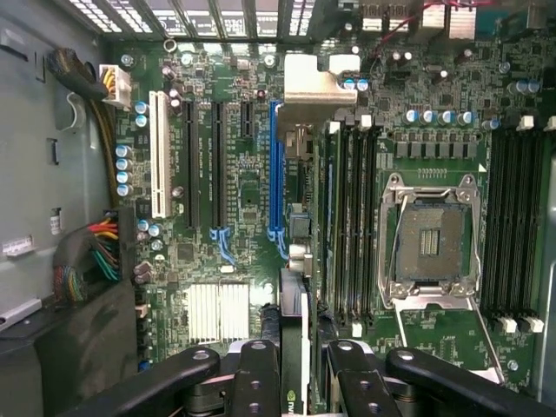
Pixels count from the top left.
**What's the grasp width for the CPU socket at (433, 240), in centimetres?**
7.6 cm

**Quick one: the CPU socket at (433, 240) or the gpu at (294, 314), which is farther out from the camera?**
the CPU socket

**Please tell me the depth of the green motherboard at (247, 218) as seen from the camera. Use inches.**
9.9 in

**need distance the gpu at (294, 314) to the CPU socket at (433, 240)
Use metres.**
0.168 m

